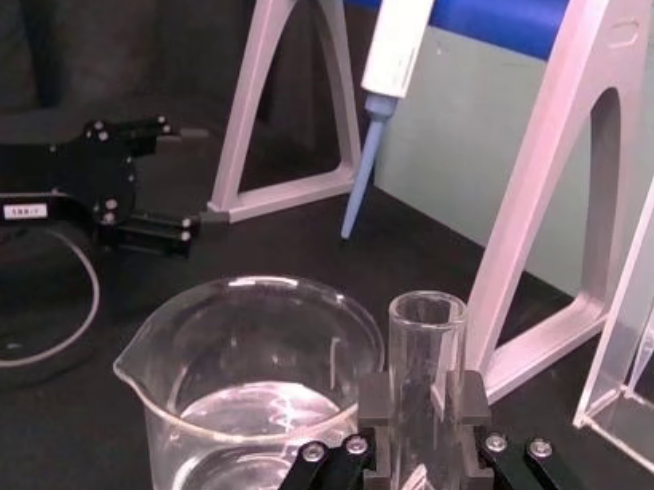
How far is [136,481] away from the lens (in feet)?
1.106

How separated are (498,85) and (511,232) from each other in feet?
1.799

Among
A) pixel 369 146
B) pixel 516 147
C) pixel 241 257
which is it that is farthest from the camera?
pixel 516 147

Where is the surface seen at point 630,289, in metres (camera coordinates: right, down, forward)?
(0.162, 0.024, 0.326)

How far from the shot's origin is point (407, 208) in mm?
609

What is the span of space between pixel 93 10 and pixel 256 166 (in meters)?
0.293

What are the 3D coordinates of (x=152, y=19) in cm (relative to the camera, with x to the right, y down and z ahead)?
(-21.8, -28.2, 78.3)

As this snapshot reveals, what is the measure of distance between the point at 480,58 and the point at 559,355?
522 millimetres

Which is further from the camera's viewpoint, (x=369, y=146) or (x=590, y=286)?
(x=590, y=286)

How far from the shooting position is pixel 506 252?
1.098 feet

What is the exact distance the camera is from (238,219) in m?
0.564

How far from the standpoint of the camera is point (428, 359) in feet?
0.465

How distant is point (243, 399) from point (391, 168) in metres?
0.798

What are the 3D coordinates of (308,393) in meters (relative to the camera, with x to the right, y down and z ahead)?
(-0.007, 0.064, 0.279)

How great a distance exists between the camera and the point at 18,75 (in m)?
0.728

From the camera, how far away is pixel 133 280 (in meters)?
0.480

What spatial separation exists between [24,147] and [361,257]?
0.878 feet

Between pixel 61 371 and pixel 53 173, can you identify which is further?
pixel 61 371

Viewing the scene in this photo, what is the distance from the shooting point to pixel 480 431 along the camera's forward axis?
0.478 ft

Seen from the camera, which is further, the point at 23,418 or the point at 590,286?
the point at 590,286

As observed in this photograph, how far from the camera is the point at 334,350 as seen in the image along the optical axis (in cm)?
27.3

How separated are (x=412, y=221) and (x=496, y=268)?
0.250m

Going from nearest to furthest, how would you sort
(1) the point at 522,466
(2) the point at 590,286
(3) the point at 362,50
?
(1) the point at 522,466 < (2) the point at 590,286 < (3) the point at 362,50
